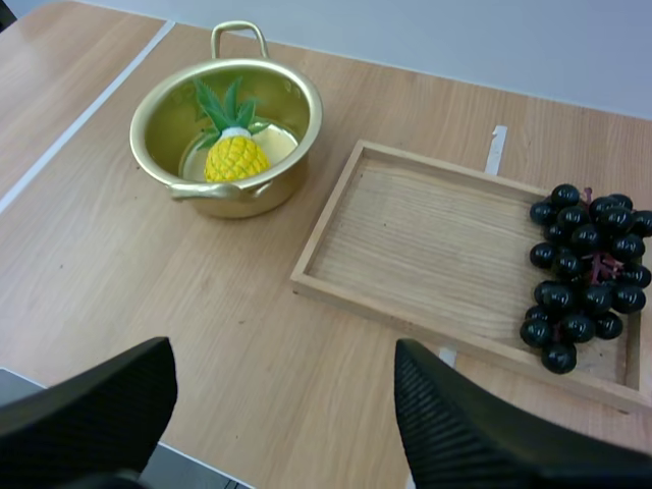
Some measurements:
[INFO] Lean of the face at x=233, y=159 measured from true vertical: 87 degrees
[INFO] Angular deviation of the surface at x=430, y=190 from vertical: 90 degrees
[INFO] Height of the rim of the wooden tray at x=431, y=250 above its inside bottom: 15 mm
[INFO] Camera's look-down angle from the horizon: 60 degrees
